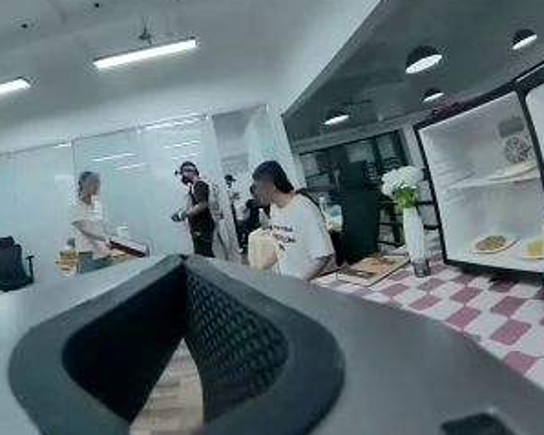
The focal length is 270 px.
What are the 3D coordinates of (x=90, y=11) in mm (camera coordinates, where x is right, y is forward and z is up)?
(-2154, 2240, 2448)

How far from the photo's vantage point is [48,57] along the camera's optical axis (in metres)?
2.70

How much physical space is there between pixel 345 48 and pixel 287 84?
1.55 metres

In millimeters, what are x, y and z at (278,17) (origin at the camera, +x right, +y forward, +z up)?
(224, 3032, 2531)

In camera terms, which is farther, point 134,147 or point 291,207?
point 134,147

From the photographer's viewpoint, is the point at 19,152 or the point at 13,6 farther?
the point at 19,152

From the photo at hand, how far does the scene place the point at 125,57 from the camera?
7.689 ft

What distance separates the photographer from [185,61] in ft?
11.66

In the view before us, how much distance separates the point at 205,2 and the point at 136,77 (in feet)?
5.15

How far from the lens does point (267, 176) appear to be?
1.67m

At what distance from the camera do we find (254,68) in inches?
150.19

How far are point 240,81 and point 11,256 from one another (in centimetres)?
429.0

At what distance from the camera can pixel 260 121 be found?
4.13m

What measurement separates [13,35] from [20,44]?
0.23 metres

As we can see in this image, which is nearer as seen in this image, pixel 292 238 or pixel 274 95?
pixel 292 238

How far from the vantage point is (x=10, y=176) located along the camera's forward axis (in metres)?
3.08

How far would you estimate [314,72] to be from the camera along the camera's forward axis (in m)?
2.77

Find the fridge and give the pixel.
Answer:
[486,185]
